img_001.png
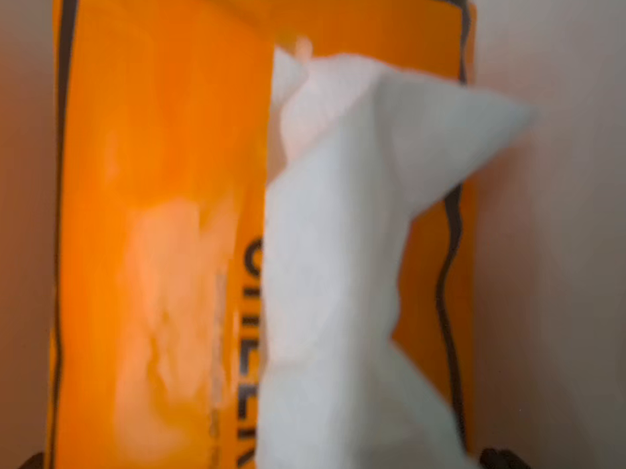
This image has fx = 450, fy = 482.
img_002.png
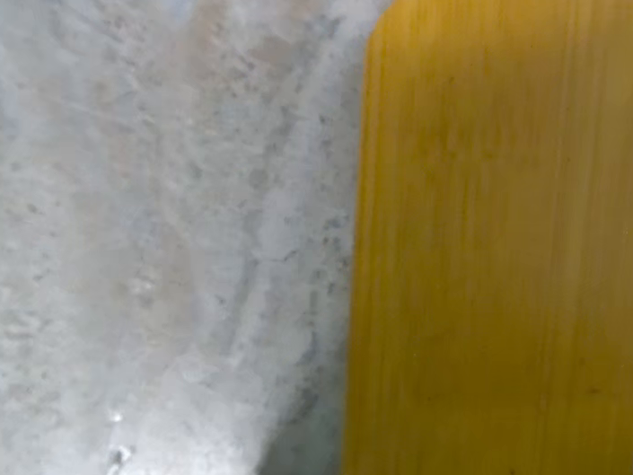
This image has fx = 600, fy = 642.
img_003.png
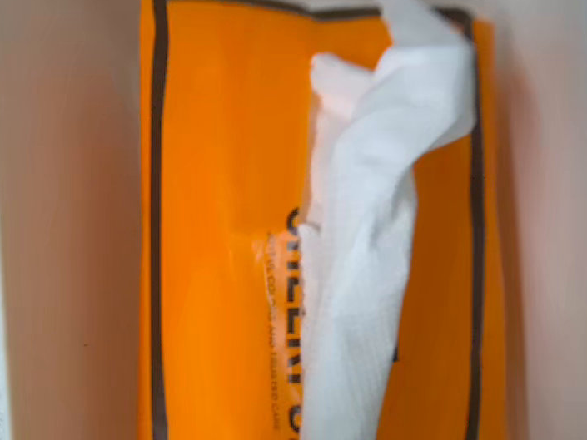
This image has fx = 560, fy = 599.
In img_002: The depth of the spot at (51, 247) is 10 centimeters.
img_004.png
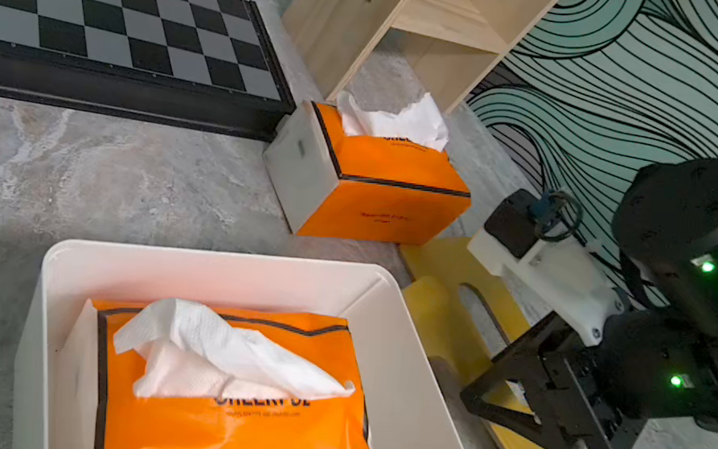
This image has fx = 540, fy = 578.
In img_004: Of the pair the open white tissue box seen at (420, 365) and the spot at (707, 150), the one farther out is the spot at (707, 150).
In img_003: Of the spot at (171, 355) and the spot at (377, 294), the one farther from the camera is the spot at (171, 355).
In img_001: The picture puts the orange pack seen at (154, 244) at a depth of 7 centimeters.
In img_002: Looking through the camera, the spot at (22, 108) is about 10 centimeters away.
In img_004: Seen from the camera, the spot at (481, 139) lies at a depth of 78 centimeters.
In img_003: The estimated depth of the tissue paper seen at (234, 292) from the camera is 15 centimeters.
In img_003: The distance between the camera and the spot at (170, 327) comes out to 16 centimeters.
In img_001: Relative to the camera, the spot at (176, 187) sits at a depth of 7 centimeters.
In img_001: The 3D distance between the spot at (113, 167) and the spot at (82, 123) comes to 1 centimeter.
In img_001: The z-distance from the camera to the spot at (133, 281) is 7 centimeters.
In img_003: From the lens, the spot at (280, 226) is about 15 centimeters away.
